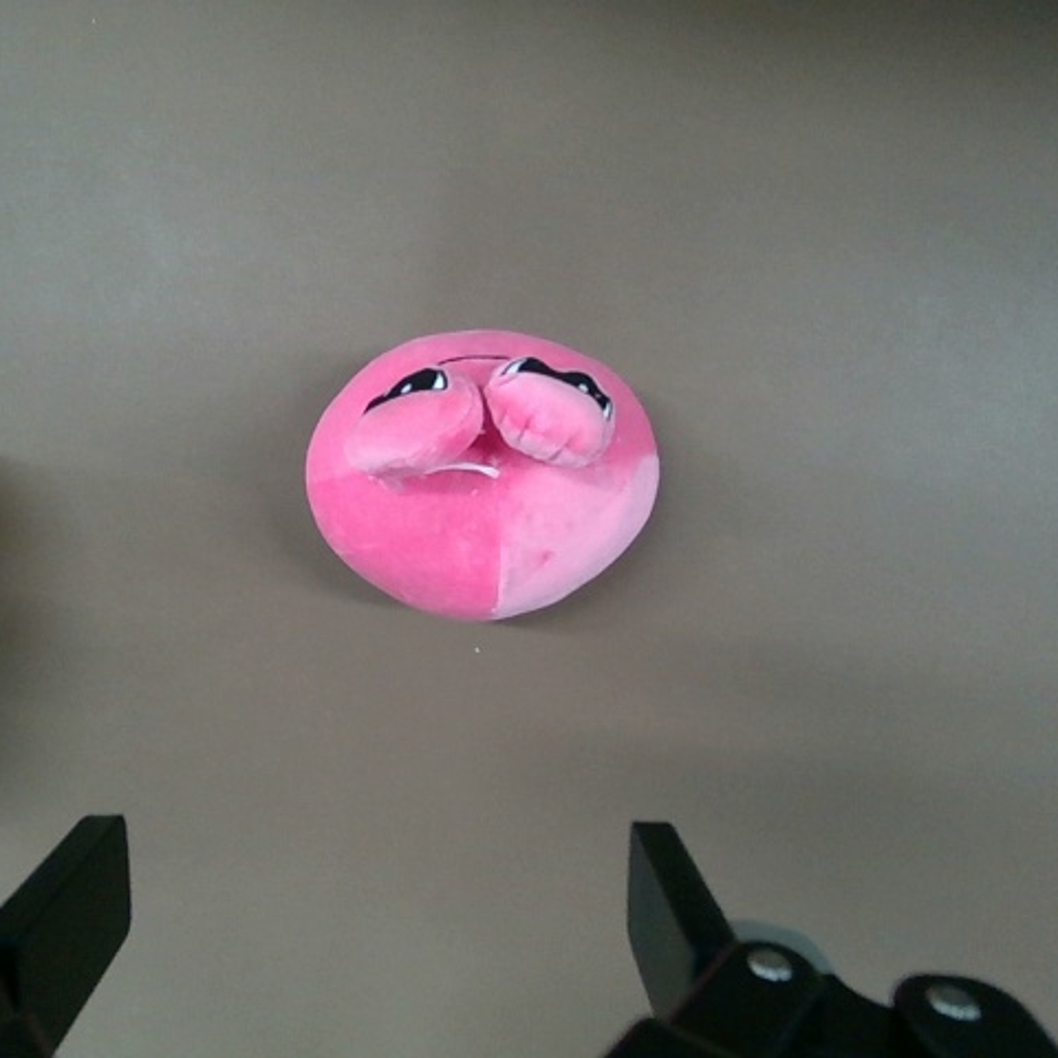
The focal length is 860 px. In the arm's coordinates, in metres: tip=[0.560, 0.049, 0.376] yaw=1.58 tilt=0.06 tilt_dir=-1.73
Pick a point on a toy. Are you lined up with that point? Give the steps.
Toy: at (486, 461)
Where the gripper would land: (450, 594)
Gap right in the image ~ 0.019 m
Gap up in the image ~ 0.067 m
Image right, in the arm's axes = (cos(yaw), sin(yaw)) = (cos(1.58), sin(1.58)) = (-0.009, 1.000)
Image up, in the arm's axes = (-sin(yaw), cos(yaw)) = (-1.000, -0.009)
Move = gap right * image right + gap up * image up = 0.019 * (-0.009, 1.000) + 0.067 * (-1.000, -0.009) = (-0.067, 0.018) m
Target = tip + move = (0.560, 0.049) + (-0.067, 0.018) = (0.493, 0.067) m
Length of the move = sqrt((-0.067)**2 + 0.018**2) = 0.069 m
Lined up (within 0.02 m)? 0.069 >= 0.02, so no
